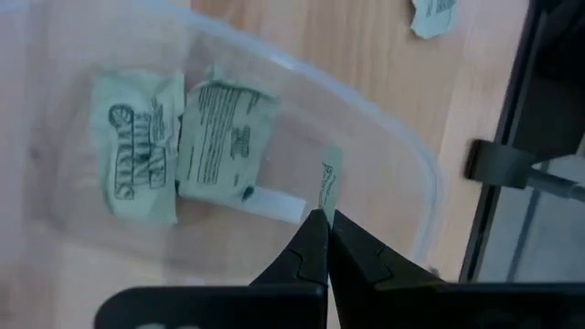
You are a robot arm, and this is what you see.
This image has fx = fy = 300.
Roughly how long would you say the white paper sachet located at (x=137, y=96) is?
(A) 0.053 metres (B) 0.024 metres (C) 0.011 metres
(A) 0.053 metres
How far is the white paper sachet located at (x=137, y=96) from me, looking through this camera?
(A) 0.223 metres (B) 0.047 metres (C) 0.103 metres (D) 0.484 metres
(C) 0.103 metres
